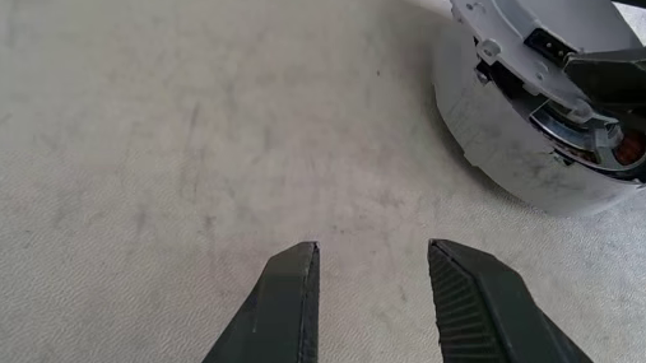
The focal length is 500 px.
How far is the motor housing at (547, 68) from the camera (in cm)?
15.5
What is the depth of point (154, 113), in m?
0.138
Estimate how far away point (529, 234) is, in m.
0.167
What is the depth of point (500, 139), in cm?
15.5
